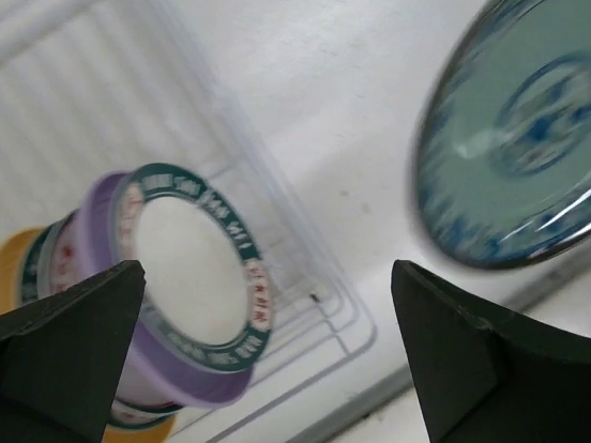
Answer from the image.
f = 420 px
1. Is the point at (45, 437) out past 0.21 m from the camera?
no
2. In this picture, how far from the camera is the white lettered-rim plate at (197, 271)?
0.341 m
3. What is the true 3D distance from the white lettered-rim plate at (197, 271) to the point at (397, 59)?
0.284 m
4. camera to the point at (397, 59) distance pls
0.421 m
5. depth from camera for the point at (67, 189)
0.400 m
6. Give the depth of the point at (501, 81) relative to the camera.
0.167 m
7. which one is more distant the point at (393, 399) or the point at (470, 302)
the point at (393, 399)
8. Depth of the point at (460, 345) from the viewer?
0.094 m
